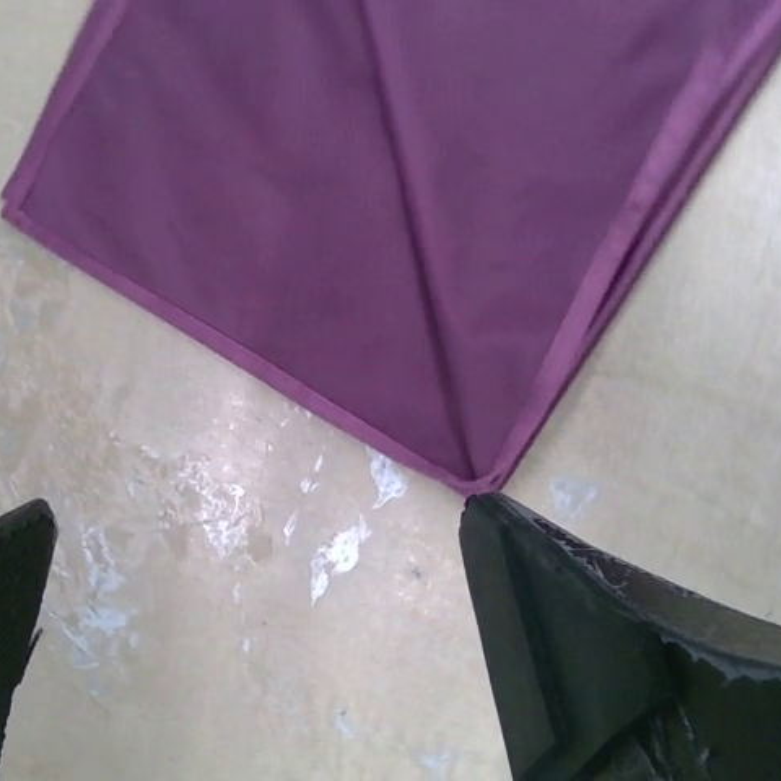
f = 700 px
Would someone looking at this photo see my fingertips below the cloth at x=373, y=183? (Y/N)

Y.

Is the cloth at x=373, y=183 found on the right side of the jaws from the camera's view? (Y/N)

Y

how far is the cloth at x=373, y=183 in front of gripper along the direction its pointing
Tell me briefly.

Roughly 6.4 inches ahead of the tips.

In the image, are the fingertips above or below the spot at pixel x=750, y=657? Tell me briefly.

In the image, the fingertips are above the spot at pixel x=750, y=657.

